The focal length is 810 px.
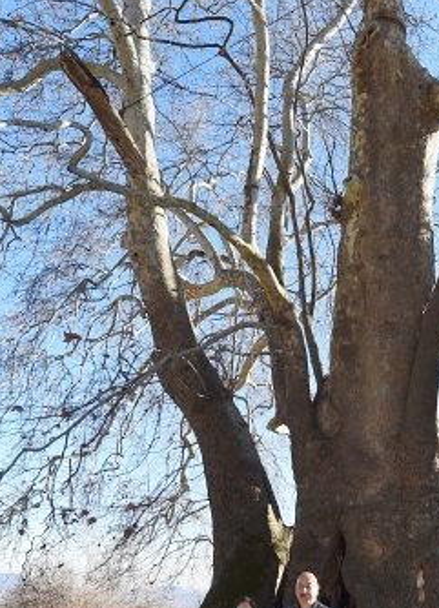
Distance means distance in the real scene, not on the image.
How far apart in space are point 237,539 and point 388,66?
444cm

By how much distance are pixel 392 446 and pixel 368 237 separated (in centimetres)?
180

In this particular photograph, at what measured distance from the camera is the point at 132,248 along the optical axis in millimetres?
8409

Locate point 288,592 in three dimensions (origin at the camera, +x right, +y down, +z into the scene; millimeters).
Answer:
(535, 2242, 6141)

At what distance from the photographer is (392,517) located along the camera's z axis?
20.2ft

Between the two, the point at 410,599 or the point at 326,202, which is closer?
the point at 410,599

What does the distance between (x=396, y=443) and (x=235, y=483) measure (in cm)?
182

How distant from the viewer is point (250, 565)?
279 inches

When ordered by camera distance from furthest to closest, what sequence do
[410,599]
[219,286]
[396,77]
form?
[219,286], [396,77], [410,599]

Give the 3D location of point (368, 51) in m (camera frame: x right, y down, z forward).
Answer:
(1.32, -2.22, 7.16)

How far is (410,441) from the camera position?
6.33 meters

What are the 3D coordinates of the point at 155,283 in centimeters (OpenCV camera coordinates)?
(-63, -20, 830)

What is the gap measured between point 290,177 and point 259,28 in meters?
1.46

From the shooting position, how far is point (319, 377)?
7260 millimetres

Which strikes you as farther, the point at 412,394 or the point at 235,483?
the point at 235,483

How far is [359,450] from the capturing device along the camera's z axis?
646 cm

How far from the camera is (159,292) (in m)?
8.25

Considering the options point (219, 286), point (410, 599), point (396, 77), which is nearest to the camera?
point (410, 599)

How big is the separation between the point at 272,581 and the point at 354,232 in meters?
3.14

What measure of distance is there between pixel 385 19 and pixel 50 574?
18.9 ft

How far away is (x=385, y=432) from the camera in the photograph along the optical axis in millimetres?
6442

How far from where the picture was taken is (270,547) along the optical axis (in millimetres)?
7223
